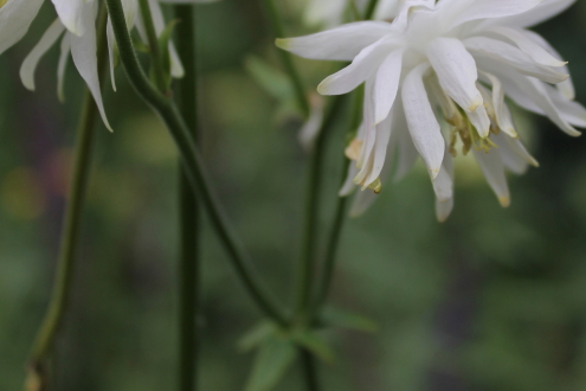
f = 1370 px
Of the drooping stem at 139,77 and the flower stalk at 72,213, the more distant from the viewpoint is the flower stalk.
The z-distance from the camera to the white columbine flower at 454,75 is 203 millimetres.
